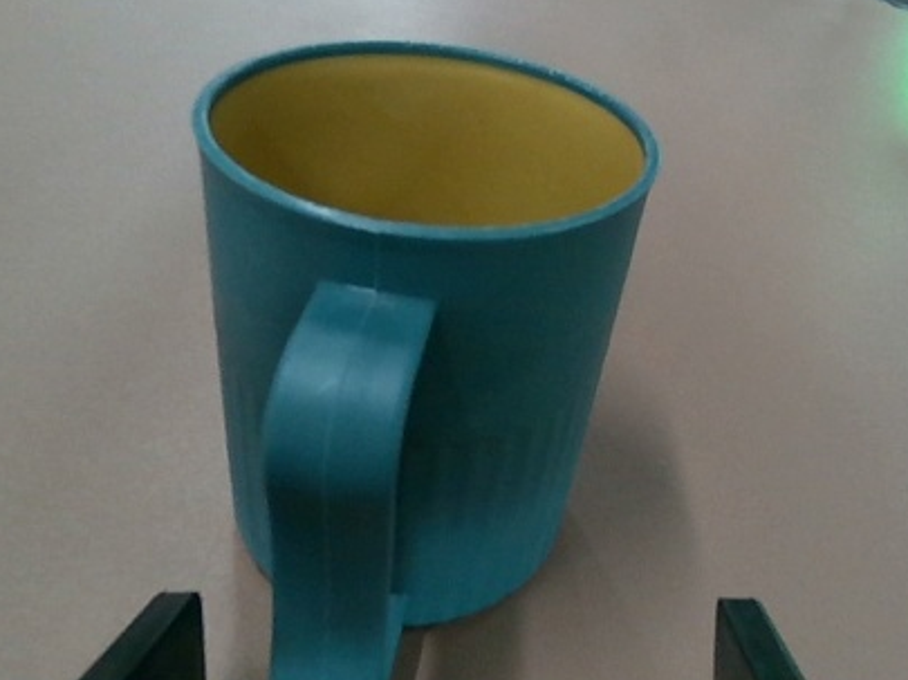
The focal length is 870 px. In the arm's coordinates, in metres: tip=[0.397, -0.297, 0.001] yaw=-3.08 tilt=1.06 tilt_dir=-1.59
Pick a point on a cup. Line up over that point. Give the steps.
Cup: pixel (433, 342)
Spot straight below the gripper: (457, 654)
Offset right in the image ≈ -0.010 m
Offset up in the image ≈ 0.003 m
Image right, in the arm's axes = (cos(yaw), sin(yaw)) = (cos(-3.08), sin(-3.08)) = (-0.998, -0.062)
Image up, in the arm's axes = (-sin(yaw), cos(yaw)) = (0.062, -0.998)
Move = offset right × image right + offset up × image up = -0.010 × (-0.998, -0.062) + 0.003 × (0.062, -0.998) = (0.010, -0.002) m
New position = tip + move = (0.397, -0.297) + (0.010, -0.002) = (0.407, -0.299) m
Distance to move = √(0.010² + (-0.002)²) = 0.010 m
Lined up before the move (within 0.02 m)? 0.010 < 0.02, so yes
